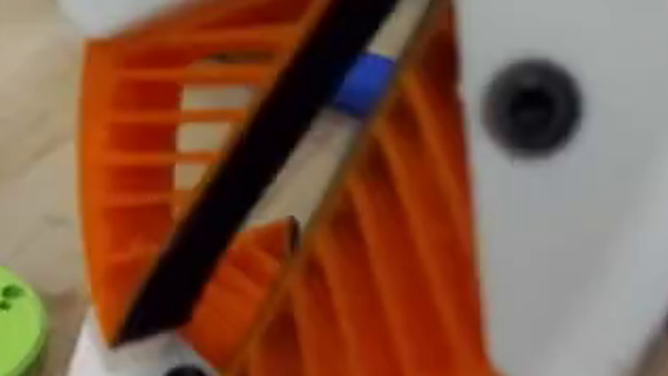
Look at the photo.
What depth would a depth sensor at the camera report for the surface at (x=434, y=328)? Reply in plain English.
It's about 11.8 cm away.
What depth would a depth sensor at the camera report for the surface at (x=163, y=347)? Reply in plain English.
It's about 16.5 cm away.
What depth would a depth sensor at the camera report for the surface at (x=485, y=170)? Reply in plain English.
It's about 10.2 cm away.
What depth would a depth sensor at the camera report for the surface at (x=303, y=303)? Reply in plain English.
It's about 12.7 cm away.
